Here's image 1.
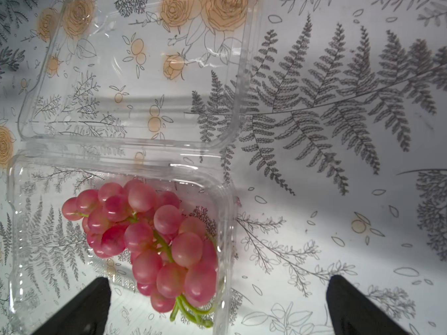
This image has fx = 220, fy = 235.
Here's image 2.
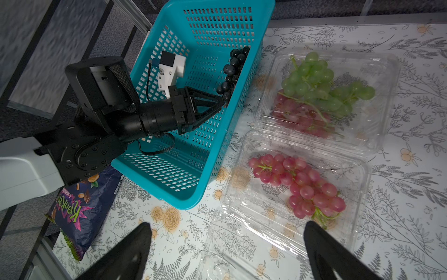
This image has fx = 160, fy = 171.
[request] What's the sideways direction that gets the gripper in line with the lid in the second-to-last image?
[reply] Left.
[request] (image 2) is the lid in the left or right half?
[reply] Right.
